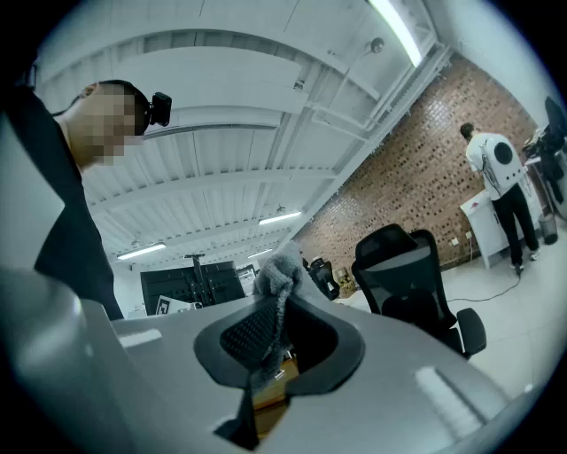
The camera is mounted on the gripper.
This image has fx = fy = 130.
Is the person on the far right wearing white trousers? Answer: No, that person's trousers are black.
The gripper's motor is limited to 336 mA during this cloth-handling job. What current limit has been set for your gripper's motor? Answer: 336 mA
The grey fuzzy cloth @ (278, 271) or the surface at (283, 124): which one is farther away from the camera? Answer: The surface at (283, 124)
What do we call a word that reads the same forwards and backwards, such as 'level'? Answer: A word that reads the same in both directions is called a palindrome.
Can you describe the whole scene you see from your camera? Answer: A wide fisheye view shows a bright indoor workspace with a white ribbed ceiling, strip lights and a brick wall. A person with a device strapped to their head leans in on the left, while another person in a white top stands with their back turned on the right. In the middle, a grey fuzzy cloth is held at the dark gripper above a pale surface.
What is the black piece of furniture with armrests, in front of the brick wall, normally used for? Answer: Sitting on
